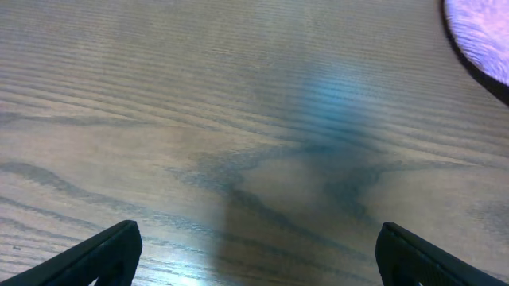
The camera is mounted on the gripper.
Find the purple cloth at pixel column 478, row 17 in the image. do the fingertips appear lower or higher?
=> In the image, the fingertips appear lower than the purple cloth at pixel column 478, row 17.
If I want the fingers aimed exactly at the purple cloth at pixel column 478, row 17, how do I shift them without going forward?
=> 21.0 cm right and 7.3 cm up to line up with the purple cloth at pixel column 478, row 17.
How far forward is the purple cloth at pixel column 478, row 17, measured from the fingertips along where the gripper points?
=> Something like 20.0 cm.
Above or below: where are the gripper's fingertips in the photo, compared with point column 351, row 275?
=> The gripper's fingertips appear above point column 351, row 275 in the photo.
